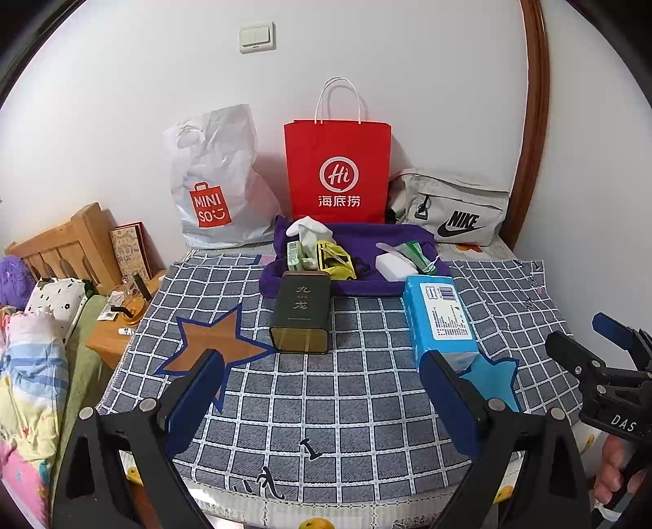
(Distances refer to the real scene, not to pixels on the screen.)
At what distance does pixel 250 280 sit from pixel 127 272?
2.139ft

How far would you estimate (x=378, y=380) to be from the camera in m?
0.326

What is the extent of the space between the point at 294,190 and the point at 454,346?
45.8 centimetres

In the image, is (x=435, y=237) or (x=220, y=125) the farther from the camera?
(x=435, y=237)

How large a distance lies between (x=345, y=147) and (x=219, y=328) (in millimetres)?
435

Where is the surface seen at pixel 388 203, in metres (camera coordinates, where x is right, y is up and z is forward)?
(0.168, 0.203, 0.600)

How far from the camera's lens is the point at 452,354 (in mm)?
295

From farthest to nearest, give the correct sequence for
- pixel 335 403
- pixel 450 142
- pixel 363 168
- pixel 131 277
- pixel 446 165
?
pixel 131 277
pixel 446 165
pixel 450 142
pixel 363 168
pixel 335 403

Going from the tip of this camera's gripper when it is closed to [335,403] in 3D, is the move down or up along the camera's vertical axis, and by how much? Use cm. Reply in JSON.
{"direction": "down", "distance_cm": 12.4}

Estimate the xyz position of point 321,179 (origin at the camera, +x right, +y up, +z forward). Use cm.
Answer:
(-0.1, 23.0, 52.3)

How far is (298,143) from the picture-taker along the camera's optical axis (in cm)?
47.2

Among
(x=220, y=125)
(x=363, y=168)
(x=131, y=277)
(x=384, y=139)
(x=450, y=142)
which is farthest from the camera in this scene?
(x=131, y=277)

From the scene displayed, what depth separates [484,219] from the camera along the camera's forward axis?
1.775 ft

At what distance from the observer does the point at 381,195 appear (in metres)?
0.545

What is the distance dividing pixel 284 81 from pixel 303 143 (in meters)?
0.201

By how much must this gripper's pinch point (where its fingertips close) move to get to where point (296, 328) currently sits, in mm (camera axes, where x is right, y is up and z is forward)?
(-33, -25, 194)

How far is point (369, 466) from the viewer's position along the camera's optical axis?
23.4 centimetres

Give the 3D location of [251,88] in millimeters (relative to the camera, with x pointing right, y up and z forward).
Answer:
(-174, 481, 464)

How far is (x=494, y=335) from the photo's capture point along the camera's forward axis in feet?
1.181

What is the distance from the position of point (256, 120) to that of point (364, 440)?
0.694 metres

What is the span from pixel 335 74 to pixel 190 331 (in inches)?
25.42

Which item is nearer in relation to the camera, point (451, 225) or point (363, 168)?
point (363, 168)

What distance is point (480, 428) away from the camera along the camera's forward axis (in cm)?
5.8

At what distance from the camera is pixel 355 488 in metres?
0.212

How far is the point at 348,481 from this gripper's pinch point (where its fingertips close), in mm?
216

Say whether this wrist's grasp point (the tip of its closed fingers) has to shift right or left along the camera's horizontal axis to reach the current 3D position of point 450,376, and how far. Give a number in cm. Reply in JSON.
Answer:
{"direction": "right", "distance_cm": 5.1}

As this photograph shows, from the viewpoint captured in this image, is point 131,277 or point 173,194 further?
point 131,277
